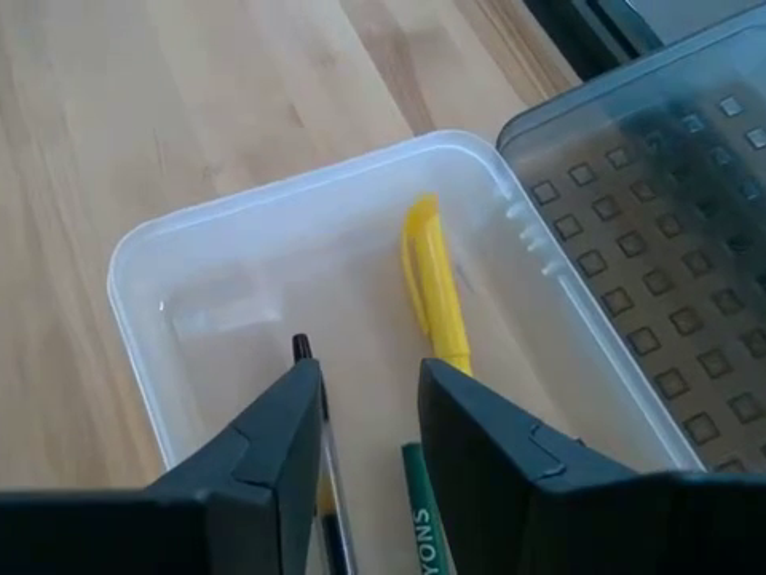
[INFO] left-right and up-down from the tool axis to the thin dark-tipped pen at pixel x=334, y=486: Left by 0.6cm, down by 5.6cm.
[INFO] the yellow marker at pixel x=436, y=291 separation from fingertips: 8.1cm.
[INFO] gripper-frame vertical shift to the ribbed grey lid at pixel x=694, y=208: Up by 1.5cm.
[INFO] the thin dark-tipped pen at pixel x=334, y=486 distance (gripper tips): 6.4cm.
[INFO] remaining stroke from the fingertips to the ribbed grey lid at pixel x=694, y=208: 10.3cm.
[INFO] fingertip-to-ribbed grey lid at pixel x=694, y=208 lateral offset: Right by 13.6cm.
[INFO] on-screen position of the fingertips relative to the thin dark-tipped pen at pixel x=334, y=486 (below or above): Above.
